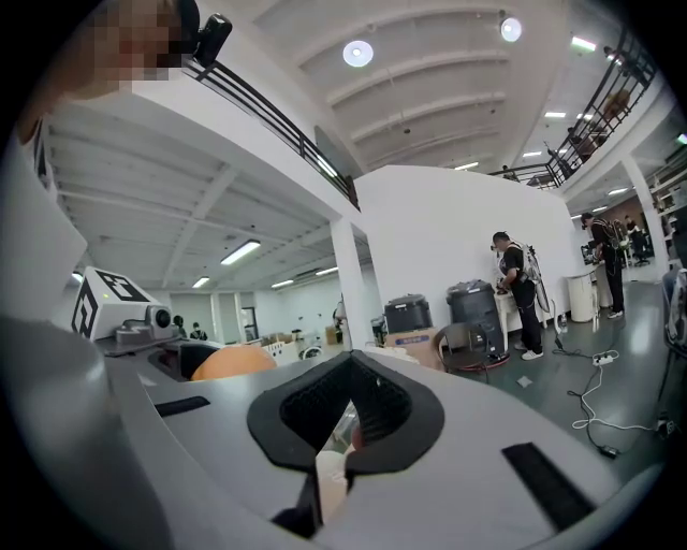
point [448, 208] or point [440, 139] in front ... point [448, 208]
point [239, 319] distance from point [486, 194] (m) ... 7.37
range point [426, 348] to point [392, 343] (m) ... 0.39
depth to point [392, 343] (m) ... 1.76
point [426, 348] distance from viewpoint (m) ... 1.61
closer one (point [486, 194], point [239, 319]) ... point [486, 194]
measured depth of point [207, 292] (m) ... 4.36
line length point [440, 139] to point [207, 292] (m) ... 9.77
